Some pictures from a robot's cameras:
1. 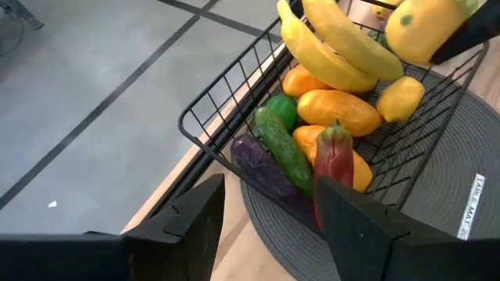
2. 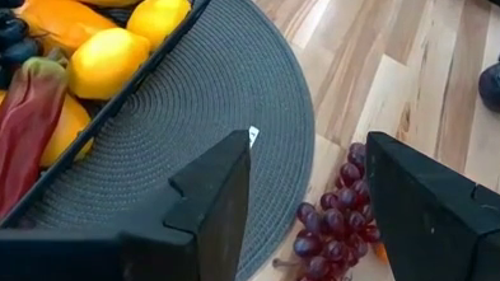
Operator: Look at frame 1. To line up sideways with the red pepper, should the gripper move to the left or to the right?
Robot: right
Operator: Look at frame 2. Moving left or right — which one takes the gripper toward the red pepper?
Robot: left
